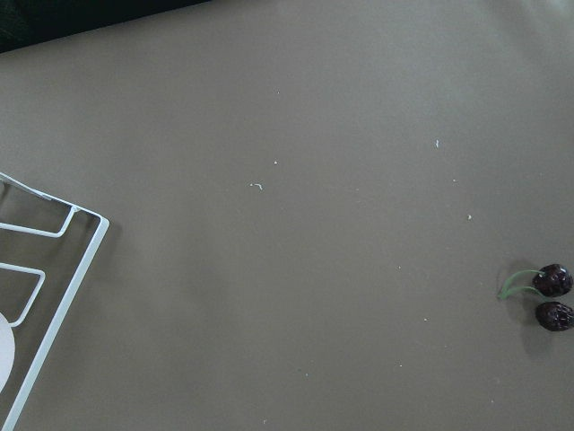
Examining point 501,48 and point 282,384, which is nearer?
point 282,384

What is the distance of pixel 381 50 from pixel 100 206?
0.291 m

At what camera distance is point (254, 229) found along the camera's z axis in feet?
1.152

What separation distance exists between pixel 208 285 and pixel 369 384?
15.0 centimetres

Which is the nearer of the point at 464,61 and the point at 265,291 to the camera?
the point at 265,291

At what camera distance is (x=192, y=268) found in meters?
0.341

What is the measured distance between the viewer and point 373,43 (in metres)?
0.398

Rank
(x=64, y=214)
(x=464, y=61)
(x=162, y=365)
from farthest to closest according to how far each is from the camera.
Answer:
(x=464, y=61), (x=64, y=214), (x=162, y=365)

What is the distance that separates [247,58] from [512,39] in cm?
25.8

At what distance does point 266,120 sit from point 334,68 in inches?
3.24

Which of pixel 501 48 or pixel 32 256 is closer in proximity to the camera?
pixel 32 256

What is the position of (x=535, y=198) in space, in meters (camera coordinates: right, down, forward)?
(0.219, -0.017, 0.367)

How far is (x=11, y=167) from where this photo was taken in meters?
0.356

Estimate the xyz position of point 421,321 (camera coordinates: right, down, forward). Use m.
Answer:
(0.108, 0.084, 0.338)

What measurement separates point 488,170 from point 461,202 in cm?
4.1

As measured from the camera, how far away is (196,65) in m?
0.385

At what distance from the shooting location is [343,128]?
14.80 inches

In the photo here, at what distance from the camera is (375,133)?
376mm

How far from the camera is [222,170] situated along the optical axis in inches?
14.27

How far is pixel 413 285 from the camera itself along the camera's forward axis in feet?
1.131

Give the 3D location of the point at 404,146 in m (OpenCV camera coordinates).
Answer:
(0.105, -0.064, 0.374)

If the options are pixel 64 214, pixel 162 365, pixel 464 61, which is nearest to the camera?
pixel 162 365

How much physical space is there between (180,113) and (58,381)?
239 millimetres
